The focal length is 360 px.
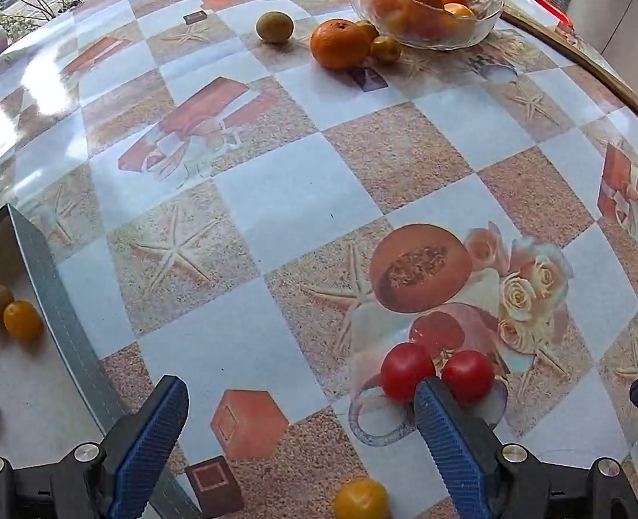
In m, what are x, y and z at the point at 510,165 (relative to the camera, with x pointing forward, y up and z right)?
(0.191, 0.059, 0.117)

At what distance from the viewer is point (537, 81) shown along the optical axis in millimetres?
232

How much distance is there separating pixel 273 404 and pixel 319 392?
0.064 feet

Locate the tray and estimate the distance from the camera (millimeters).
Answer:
(44, 283), 131 millimeters

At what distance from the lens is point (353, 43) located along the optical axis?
0.646 ft

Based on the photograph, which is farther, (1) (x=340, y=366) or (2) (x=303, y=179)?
(2) (x=303, y=179)

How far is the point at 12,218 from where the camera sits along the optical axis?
132mm

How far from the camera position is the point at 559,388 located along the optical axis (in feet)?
0.46

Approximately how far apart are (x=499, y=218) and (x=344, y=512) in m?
0.16

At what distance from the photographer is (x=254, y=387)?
14.0 centimetres

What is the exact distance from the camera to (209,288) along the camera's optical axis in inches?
6.14

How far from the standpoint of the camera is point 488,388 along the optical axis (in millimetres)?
125

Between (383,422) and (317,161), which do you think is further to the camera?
(317,161)

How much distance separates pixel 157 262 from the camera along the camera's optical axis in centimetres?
16.1

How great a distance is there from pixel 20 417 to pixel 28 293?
6.9cm

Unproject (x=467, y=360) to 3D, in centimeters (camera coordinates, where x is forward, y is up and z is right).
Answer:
(12.9, -3.9, 5.9)

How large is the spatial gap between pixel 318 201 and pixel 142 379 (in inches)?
4.68

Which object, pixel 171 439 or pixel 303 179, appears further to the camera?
pixel 303 179

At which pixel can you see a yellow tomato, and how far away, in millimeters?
(361, 503), 107 millimeters
